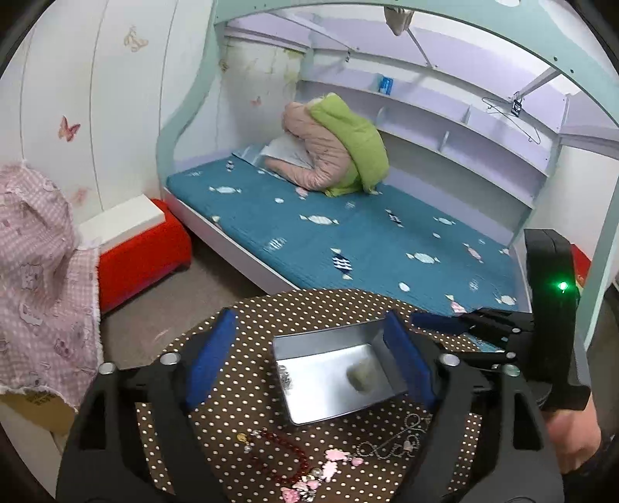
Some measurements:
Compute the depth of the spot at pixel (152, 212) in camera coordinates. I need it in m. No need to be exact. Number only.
0.95
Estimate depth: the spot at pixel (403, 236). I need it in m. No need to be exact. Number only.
1.09
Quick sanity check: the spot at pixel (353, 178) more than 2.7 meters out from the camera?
No
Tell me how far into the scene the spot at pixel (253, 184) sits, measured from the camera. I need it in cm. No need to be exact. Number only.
124
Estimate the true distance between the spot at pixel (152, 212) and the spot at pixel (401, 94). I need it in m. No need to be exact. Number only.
1.64
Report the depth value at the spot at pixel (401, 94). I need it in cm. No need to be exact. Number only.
125
